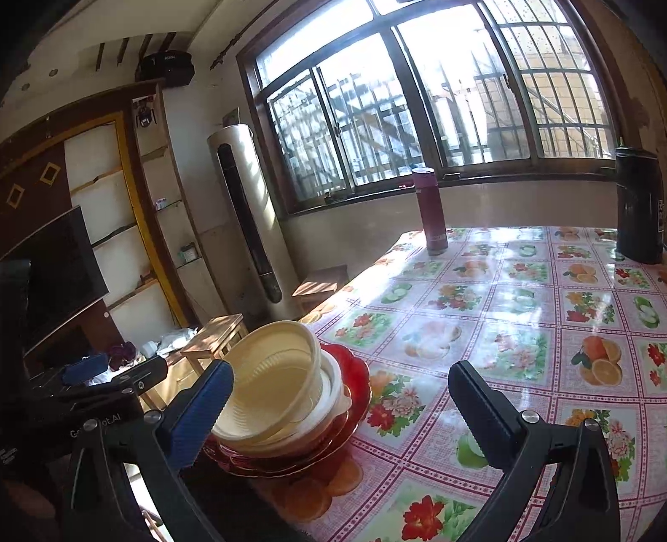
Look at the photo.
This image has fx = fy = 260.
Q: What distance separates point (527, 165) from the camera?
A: 41 inches
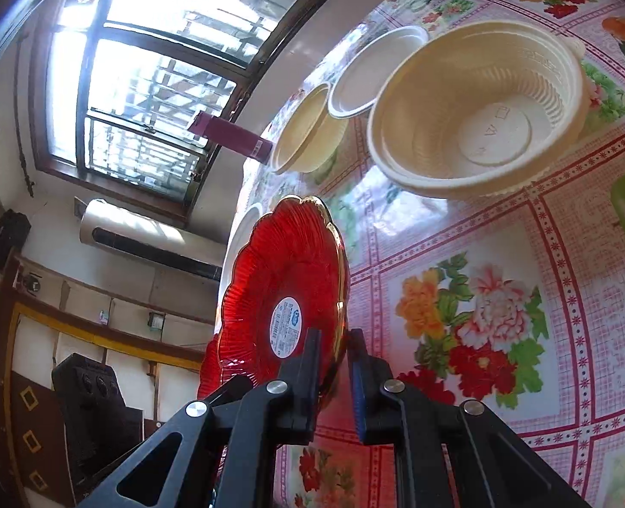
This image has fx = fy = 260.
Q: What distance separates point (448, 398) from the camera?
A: 4 inches
